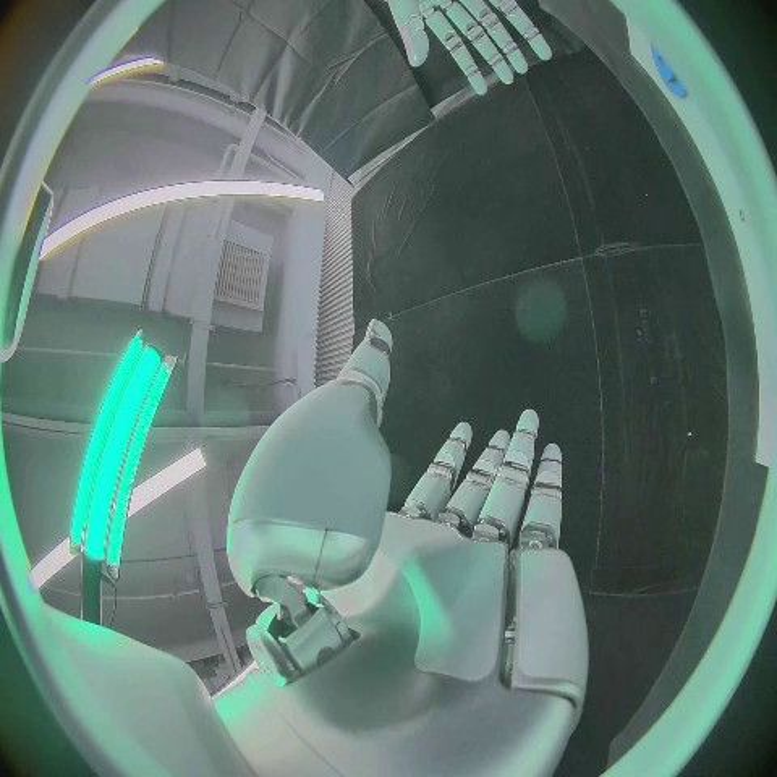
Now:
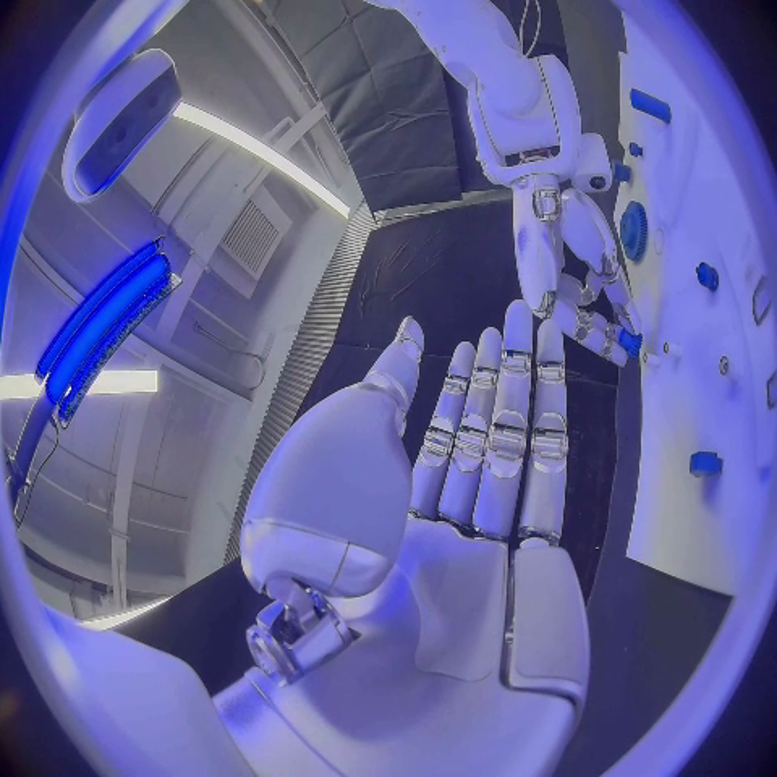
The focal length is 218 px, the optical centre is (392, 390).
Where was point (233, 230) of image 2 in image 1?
[222, 278]
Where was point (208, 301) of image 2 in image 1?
[224, 356]
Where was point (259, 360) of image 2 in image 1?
[291, 382]
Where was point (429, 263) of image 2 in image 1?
[425, 195]
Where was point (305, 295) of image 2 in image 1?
[312, 297]
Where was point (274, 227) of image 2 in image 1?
[258, 252]
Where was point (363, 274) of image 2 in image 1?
[361, 244]
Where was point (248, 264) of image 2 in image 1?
[248, 300]
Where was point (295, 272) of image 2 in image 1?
[295, 281]
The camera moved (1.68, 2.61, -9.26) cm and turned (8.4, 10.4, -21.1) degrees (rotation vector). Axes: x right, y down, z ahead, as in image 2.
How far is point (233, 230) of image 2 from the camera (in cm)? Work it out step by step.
Match in image 1: (222, 278)
Lens distortion: too large to triangulate
Depth ≈ 142.2 cm
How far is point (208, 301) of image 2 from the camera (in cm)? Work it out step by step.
Match in image 1: (224, 356)
Lens distortion: too large to triangulate
Depth ≈ 144.0 cm
